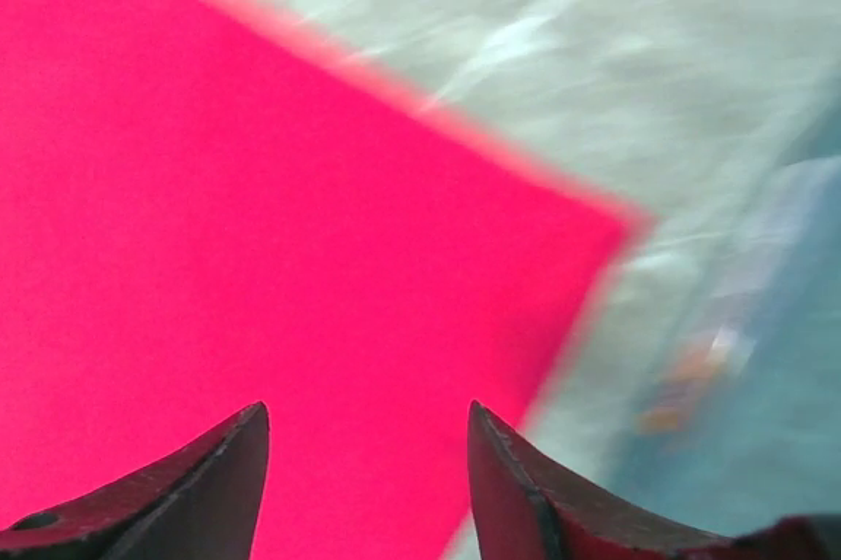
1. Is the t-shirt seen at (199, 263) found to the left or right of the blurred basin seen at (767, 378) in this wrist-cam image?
Left.
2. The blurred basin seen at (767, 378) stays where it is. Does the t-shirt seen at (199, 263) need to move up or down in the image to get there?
Down.
